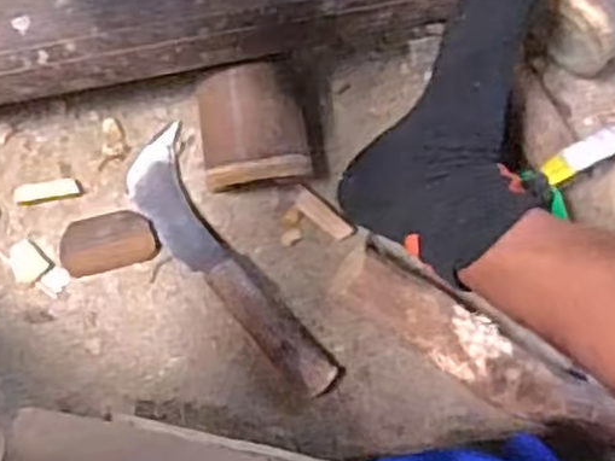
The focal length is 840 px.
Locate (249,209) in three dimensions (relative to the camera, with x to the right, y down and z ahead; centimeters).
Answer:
(-4.8, -1.7, 68.6)

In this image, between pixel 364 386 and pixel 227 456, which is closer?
pixel 227 456

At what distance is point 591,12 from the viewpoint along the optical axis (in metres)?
0.663

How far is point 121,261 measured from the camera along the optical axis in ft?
2.122

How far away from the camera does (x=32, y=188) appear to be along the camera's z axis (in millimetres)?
647

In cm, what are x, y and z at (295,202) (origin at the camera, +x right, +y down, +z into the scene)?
(-1.1, -2.3, 69.6)

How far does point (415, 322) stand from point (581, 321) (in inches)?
6.04

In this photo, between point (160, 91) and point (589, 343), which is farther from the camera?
point (160, 91)

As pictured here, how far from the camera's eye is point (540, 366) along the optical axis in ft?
2.227

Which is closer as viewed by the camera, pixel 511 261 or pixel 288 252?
pixel 511 261

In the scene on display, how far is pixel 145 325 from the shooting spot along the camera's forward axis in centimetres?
66.4

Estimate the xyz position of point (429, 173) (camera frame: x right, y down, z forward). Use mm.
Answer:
(84, -39, 605)

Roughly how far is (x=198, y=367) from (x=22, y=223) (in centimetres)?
18.0

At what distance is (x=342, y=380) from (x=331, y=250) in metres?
0.110

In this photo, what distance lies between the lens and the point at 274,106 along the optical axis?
2.054 ft

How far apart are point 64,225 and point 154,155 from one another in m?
0.090

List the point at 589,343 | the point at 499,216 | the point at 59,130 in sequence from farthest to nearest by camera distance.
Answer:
the point at 59,130, the point at 499,216, the point at 589,343

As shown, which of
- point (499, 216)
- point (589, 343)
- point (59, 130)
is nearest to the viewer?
point (589, 343)

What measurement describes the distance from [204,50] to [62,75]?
0.322ft

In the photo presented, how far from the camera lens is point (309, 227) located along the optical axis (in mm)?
697

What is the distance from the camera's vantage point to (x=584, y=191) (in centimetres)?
75.5

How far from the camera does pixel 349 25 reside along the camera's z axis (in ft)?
1.930

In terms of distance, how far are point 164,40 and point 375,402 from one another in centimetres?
34.0
